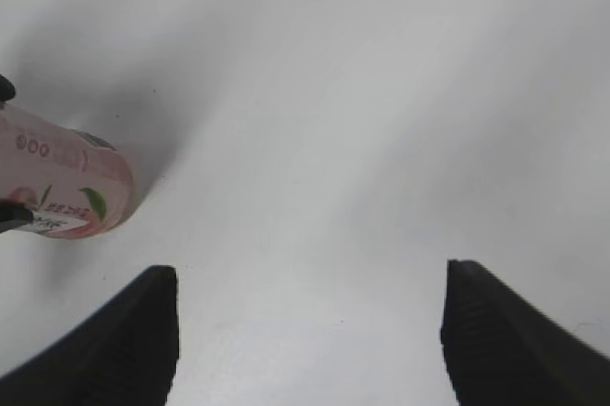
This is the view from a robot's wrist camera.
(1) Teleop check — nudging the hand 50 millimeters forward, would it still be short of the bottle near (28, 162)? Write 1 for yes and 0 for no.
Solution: 1
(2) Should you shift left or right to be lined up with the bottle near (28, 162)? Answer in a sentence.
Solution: To line up with the bottle near (28, 162), the gripper must shift left.
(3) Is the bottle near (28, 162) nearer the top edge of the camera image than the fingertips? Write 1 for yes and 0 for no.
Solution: 1.
